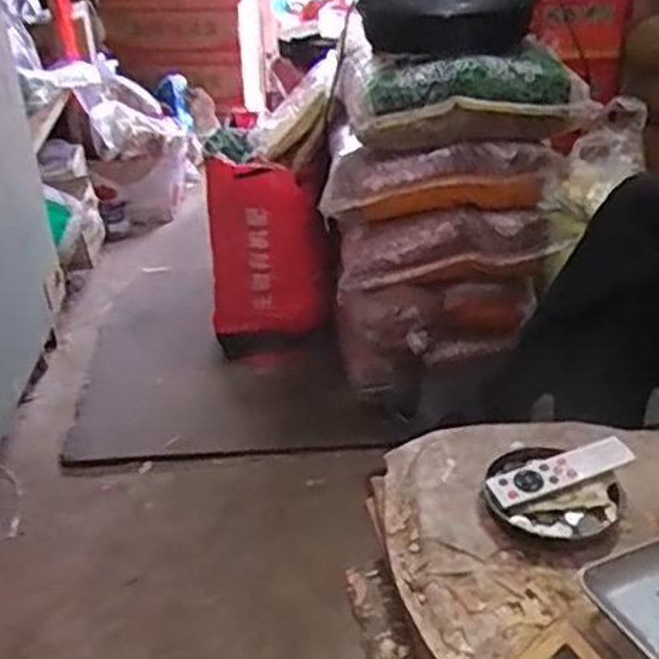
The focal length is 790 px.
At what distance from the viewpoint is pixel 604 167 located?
1940mm

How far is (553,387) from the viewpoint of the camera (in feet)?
4.087

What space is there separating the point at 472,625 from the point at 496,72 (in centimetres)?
102.5

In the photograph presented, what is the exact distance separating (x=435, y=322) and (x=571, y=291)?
1.322 ft

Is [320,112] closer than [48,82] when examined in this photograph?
Yes

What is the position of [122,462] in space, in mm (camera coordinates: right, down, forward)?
(-428, 276, 1630)

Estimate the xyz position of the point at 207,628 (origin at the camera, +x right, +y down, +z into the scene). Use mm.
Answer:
(-195, 478, 1253)

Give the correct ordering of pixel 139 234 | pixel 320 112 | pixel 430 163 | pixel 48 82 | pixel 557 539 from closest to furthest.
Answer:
pixel 557 539 < pixel 430 163 < pixel 320 112 < pixel 48 82 < pixel 139 234

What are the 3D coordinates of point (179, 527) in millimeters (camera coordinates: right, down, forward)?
(-279, 368, 1459)

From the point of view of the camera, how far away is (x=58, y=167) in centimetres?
245.8

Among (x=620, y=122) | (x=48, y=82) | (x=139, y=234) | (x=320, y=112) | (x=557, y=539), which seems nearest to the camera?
(x=557, y=539)

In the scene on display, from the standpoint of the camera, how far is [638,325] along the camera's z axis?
116.2 centimetres

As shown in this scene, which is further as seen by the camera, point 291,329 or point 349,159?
point 291,329

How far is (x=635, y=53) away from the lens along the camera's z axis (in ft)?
6.404

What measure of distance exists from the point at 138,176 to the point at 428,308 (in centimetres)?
153.4

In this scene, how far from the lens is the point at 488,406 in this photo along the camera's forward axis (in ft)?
4.230

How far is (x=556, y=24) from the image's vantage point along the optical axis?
197.7 cm

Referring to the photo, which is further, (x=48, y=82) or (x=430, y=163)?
(x=48, y=82)

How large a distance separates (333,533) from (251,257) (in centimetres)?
70.6

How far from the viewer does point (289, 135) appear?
5.912ft

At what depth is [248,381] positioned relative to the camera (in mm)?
1928

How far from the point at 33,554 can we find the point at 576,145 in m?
1.514

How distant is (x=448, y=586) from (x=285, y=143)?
1.292m
